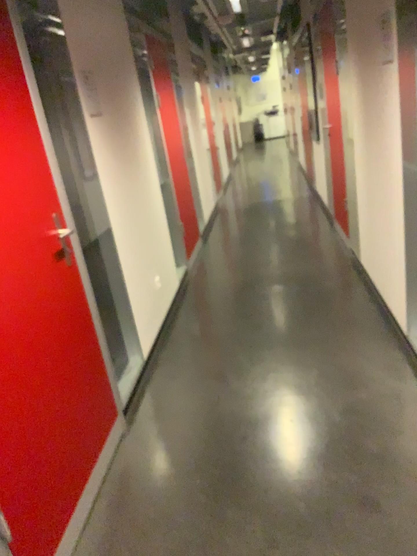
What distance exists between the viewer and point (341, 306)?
3250 millimetres

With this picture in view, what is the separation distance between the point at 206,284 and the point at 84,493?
7.80 ft

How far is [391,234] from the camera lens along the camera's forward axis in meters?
2.54

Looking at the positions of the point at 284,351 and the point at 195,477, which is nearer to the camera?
the point at 195,477

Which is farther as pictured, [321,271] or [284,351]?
[321,271]

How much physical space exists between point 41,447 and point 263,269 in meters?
2.85

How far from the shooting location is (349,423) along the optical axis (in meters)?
2.11

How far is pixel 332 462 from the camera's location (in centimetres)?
190

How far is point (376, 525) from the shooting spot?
5.29ft

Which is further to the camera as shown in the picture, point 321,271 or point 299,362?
point 321,271

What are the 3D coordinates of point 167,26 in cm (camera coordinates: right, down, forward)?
(-37, -223, 425)

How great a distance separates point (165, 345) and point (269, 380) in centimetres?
87

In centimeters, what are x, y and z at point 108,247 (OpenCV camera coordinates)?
(-55, -14, 261)

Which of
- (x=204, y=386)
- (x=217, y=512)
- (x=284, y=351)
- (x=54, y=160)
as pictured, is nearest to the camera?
(x=217, y=512)

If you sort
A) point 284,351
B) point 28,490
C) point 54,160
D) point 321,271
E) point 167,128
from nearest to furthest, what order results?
point 28,490, point 54,160, point 284,351, point 321,271, point 167,128

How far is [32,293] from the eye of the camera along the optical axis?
165 cm

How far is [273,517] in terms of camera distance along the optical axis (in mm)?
1702

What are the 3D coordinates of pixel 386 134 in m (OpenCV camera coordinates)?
(0.89, -0.69, 2.34)

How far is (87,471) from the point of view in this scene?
1.91 meters

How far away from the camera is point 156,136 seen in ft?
12.9

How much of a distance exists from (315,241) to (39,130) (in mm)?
3378

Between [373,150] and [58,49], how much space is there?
175 centimetres

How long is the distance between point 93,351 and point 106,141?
1204 millimetres
